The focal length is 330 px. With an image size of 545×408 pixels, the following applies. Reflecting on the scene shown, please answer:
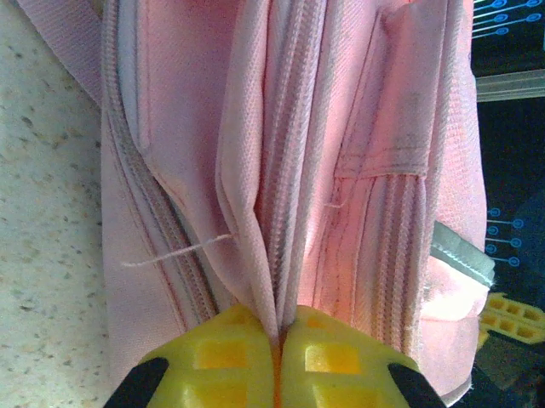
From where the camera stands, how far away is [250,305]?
0.081 meters

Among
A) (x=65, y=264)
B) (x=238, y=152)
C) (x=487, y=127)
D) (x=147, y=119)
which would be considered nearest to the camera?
(x=238, y=152)

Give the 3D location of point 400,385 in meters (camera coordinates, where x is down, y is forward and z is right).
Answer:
(0.031, 0.056, 0.022)

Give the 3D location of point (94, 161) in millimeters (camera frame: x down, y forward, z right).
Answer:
(-17, 137, -74)

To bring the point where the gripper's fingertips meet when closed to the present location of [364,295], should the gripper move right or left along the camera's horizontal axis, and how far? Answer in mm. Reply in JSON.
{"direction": "right", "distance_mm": 27}

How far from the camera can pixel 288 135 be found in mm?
76

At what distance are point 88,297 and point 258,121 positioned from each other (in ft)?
0.376

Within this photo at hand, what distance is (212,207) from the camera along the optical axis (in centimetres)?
9.2

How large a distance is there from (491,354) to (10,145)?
12.97 inches

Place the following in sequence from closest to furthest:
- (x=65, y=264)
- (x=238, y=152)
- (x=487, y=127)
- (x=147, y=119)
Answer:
1. (x=238, y=152)
2. (x=147, y=119)
3. (x=65, y=264)
4. (x=487, y=127)

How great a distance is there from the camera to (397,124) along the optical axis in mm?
99

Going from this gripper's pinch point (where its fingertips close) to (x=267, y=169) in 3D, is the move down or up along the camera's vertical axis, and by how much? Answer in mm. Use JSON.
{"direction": "up", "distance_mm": 42}

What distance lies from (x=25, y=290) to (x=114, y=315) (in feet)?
0.109

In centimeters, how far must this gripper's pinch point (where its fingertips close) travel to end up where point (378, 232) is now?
4.0

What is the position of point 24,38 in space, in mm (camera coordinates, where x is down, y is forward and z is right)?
(-58, 115, -87)

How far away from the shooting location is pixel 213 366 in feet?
0.236

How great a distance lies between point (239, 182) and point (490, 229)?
0.744 metres

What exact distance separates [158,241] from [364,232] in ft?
0.215

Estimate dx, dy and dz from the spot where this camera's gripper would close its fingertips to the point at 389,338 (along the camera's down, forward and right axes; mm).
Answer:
(6, 4, 33)

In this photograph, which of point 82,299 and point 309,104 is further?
point 82,299

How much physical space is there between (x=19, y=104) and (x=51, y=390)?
0.362 feet

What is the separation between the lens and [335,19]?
3.14 inches

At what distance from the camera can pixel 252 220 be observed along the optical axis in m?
0.076

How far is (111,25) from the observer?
0.098m

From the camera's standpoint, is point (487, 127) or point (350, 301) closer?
point (350, 301)

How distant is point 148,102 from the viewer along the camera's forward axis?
0.098m

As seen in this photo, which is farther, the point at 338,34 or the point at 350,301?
the point at 350,301
